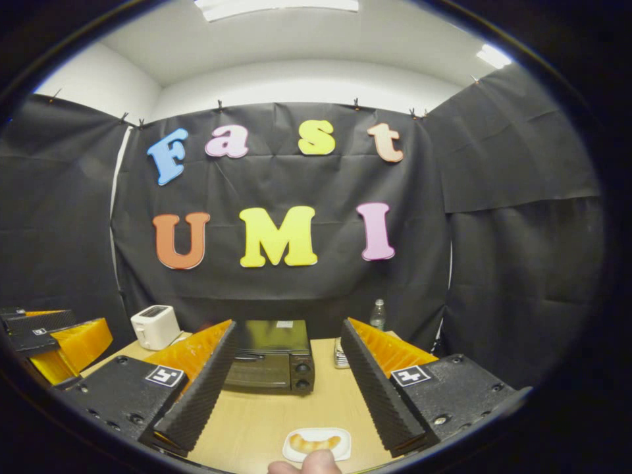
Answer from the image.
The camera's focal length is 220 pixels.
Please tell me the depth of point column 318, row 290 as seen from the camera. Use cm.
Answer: 95.3cm
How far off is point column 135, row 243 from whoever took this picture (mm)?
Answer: 763mm
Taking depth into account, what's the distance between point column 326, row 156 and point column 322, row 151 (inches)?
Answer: 1.5in
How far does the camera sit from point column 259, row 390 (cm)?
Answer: 42.2cm
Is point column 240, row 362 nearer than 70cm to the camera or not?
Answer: Yes
